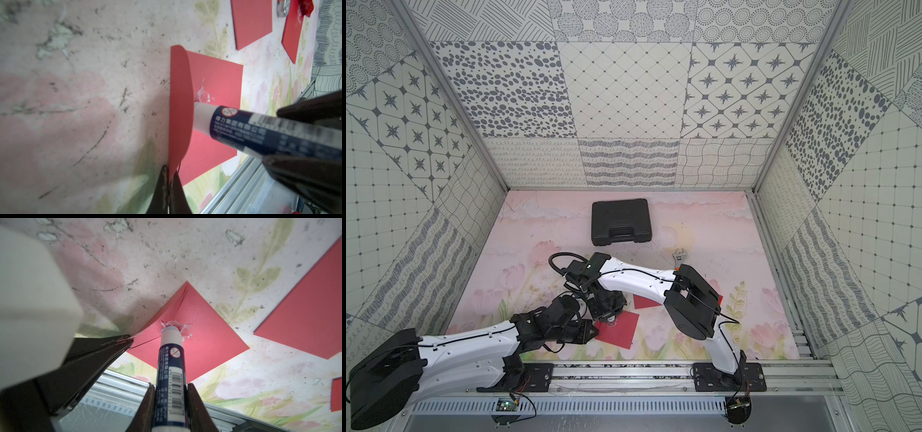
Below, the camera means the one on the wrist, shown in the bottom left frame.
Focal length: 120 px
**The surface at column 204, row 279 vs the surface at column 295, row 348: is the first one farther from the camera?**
No.

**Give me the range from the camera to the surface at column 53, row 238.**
9.2 centimeters.

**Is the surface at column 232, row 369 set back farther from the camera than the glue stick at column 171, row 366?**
Yes.

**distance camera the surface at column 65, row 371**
7.8 centimeters.

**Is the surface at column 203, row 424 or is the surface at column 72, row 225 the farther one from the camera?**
The surface at column 72, row 225.

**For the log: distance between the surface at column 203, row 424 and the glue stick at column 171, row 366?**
4.3 centimeters.

